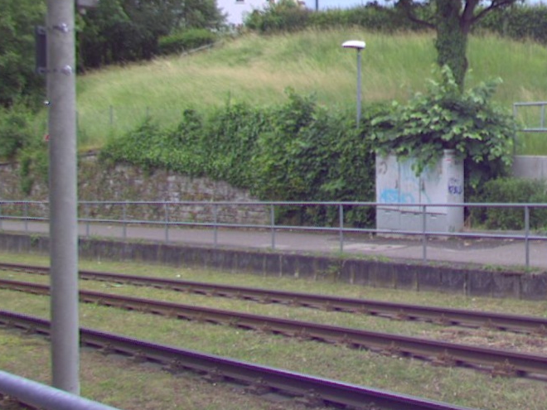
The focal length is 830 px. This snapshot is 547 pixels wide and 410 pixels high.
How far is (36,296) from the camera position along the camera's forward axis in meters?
14.0

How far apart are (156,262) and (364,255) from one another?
644 cm

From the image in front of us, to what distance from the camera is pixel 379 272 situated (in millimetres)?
13005

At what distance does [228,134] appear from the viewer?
22.3 meters

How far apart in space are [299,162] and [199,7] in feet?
133

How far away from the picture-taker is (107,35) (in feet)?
180

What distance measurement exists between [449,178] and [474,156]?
696 millimetres

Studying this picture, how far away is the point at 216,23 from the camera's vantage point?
5817cm

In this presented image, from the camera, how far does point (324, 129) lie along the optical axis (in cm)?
1876

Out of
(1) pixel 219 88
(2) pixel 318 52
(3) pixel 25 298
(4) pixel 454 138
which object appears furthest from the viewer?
(2) pixel 318 52

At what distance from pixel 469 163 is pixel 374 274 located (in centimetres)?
374

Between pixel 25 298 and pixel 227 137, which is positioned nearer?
pixel 25 298

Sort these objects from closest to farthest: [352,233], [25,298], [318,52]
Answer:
[25,298], [352,233], [318,52]

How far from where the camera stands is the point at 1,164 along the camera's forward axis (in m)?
35.7

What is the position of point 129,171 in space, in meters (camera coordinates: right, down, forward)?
(-4.19, -1.02, 26.89)

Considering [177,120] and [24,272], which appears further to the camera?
[177,120]

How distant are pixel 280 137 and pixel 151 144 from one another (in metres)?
7.02

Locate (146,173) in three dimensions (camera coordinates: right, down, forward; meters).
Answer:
(-3.60, -0.93, 26.08)

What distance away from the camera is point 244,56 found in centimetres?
3956

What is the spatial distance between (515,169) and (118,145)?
49.4 feet

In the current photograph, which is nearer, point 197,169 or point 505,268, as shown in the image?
point 505,268

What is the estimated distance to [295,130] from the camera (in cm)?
1958

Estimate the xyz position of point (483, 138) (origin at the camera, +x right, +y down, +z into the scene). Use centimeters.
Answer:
(395, -121, 1526)
